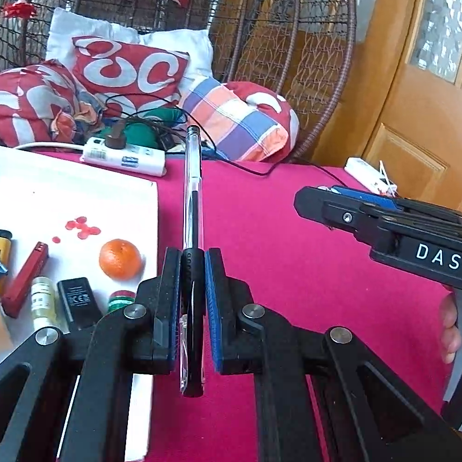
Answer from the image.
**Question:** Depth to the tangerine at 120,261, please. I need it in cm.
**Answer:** 24.5 cm

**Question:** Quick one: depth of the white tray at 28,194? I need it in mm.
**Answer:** 312 mm

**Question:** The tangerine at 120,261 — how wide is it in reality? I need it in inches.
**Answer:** 1.6 in

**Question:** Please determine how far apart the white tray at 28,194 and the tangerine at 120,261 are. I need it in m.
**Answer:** 0.164 m

